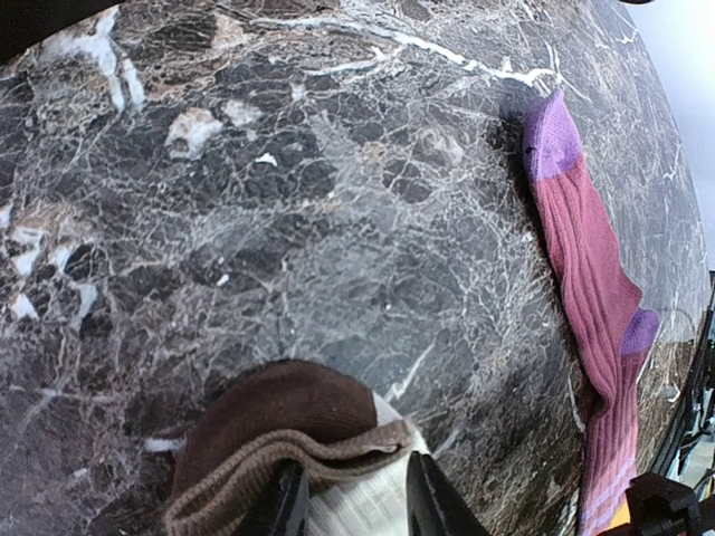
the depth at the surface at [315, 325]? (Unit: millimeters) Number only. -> 105
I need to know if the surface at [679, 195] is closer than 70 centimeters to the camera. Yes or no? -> Yes.
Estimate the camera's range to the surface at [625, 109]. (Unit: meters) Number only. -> 0.25
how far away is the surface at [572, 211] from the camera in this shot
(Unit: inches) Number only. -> 6
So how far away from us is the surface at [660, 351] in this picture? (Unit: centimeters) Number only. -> 25
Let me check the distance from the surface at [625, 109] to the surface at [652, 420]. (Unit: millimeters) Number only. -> 269
